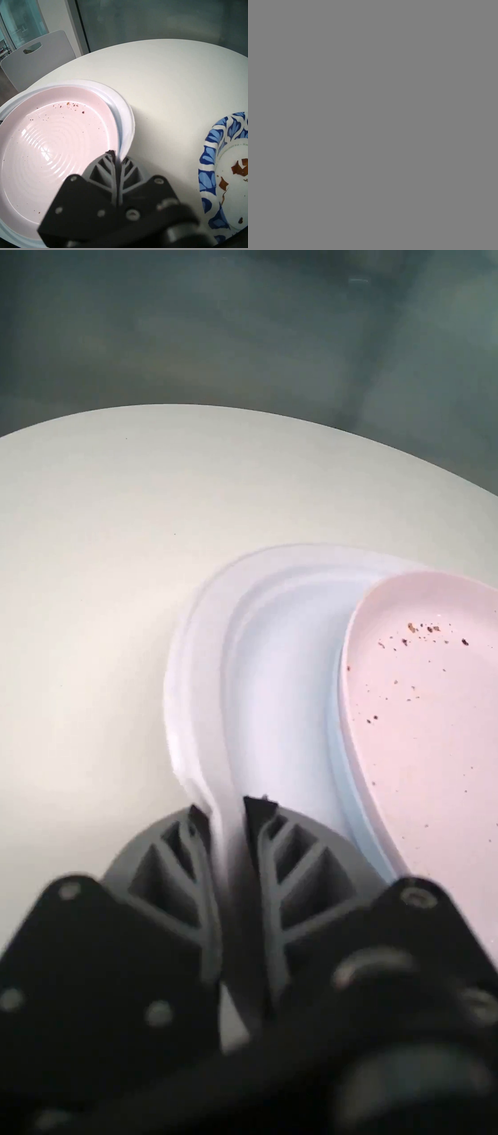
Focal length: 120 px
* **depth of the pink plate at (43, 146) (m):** 0.150
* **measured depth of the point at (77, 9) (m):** 0.684
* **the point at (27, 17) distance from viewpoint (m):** 1.451
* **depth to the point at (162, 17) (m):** 0.501
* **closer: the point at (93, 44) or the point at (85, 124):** point at (85, 124)
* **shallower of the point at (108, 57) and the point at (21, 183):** point at (21, 183)
